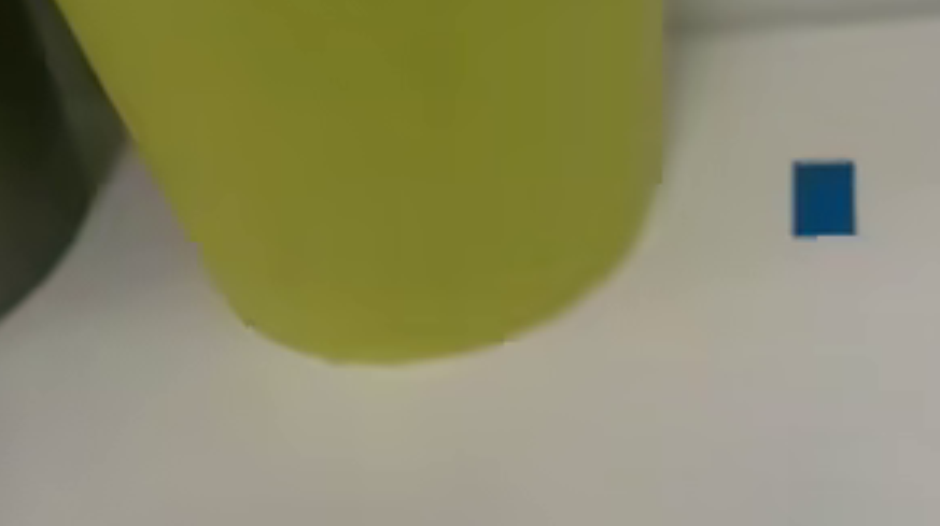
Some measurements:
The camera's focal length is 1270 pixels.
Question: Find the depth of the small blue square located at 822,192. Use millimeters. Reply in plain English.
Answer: The range from the camera to the small blue square located at 822,192 is 404 millimeters.

